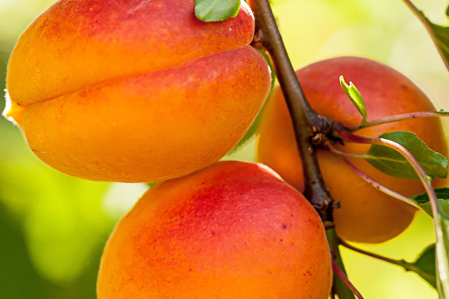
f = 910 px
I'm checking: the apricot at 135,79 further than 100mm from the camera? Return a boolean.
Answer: True
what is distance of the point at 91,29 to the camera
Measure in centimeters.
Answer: 17.6cm.
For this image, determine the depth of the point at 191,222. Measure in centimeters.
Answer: 18.8cm.
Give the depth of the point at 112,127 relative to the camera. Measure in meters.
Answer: 0.175m.
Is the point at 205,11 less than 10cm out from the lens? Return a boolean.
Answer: False
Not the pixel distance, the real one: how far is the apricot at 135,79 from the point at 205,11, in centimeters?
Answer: 1.9cm.
